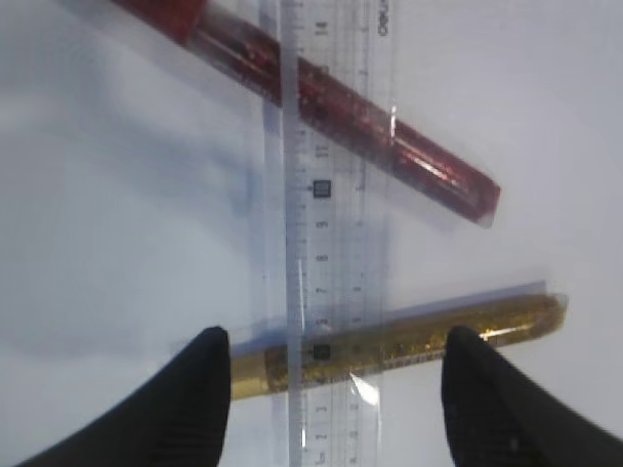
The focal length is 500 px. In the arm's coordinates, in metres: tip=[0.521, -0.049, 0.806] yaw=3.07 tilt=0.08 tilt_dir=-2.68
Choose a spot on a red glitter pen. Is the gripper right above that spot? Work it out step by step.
Red glitter pen: pixel (221, 38)
Spot straight below the gripper: (328, 286)
Offset right in the picture ≈ -0.027 m
Offset up in the picture ≈ 0.073 m
Picture right, in the arm's axes = (cos(yaw), sin(yaw)) = (cos(3.07), sin(3.07)) = (-0.997, 0.072)
Picture up, in the arm's axes = (-sin(yaw), cos(yaw)) = (-0.072, -0.997)
Move = offset right × picture right + offset up × picture up = -0.027 × (-0.997, 0.072) + 0.073 × (-0.072, -0.997) = (0.022, -0.075) m
New position = tip + move = (0.521, -0.049) + (0.022, -0.075) = (0.543, -0.124) m
Length of the move = √(0.022² + (-0.075)²) = 0.078 m
Lined up (within 0.02 m)? 0.078 ≥ 0.02, so no
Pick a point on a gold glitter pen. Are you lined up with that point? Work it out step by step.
Gold glitter pen: pixel (523, 317)
Spot straight below the gripper: (328, 286)
Offset right in the picture ≈ 0.060 m
Offset up in the picture ≈ -0.008 m
Picture right, in the arm's axes = (cos(yaw), sin(yaw)) = (cos(3.07), sin(3.07)) = (-0.997, 0.072)
Picture up, in the arm's axes = (-sin(yaw), cos(yaw)) = (-0.072, -0.997)
Move = offset right × picture right + offset up × picture up = 0.060 × (-0.997, 0.072) + (-0.008) × (-0.072, -0.997) = (-0.059, 0.012) m
New position = tip + move = (0.521, -0.049) + (-0.059, 0.012) = (0.462, -0.037) m
Length of the move = √((-0.059)² + 0.012²) = 0.060 m
Lined up (within 0.02 m)? 0.060 ≥ 0.02, so no
